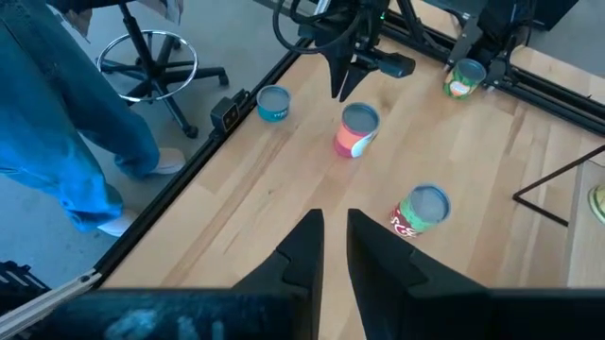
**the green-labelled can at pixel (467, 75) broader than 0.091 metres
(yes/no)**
No.

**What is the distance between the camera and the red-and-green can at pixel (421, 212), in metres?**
About 0.451 metres.

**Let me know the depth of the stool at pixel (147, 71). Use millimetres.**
About 1455 millimetres.

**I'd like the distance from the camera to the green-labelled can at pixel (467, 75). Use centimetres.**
About 62.9 centimetres.

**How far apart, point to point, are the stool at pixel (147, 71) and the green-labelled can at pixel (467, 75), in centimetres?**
About 138.7 centimetres.

